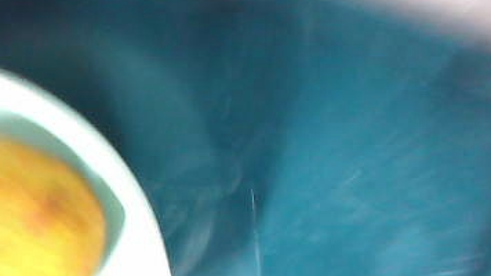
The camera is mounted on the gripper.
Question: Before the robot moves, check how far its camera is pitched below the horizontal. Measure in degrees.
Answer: 76 deg.

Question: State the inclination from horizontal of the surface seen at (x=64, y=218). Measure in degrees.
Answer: 51 deg.

